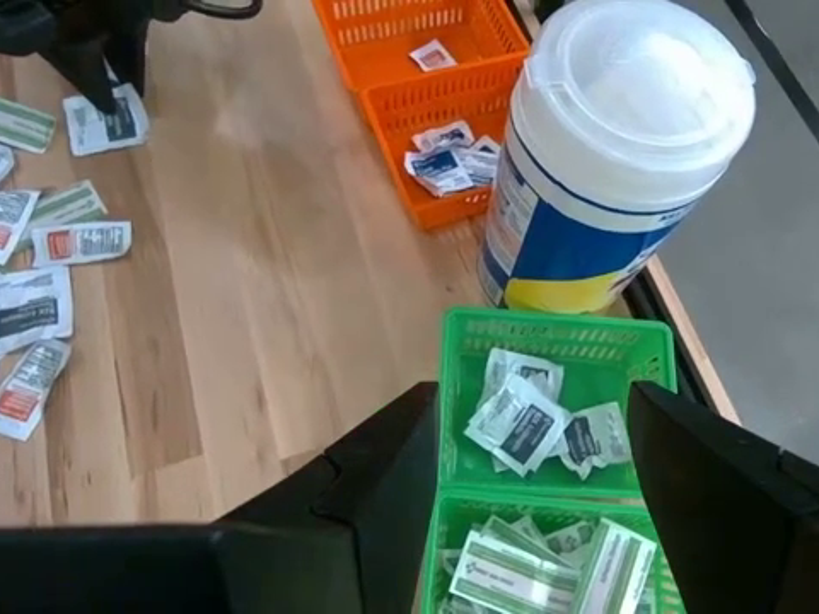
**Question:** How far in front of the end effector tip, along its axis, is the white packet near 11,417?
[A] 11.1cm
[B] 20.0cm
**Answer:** B

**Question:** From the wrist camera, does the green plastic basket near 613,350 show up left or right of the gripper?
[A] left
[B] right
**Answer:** B

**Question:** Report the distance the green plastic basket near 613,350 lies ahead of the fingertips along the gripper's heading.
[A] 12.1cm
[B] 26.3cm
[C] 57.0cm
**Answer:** B

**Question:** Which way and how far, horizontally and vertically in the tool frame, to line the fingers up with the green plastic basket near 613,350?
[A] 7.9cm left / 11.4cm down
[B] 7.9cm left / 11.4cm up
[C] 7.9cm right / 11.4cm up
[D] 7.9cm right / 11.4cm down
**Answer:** D

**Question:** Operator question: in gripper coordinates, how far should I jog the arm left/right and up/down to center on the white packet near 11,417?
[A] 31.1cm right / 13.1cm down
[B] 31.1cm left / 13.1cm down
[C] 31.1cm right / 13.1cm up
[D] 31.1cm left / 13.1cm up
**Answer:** B

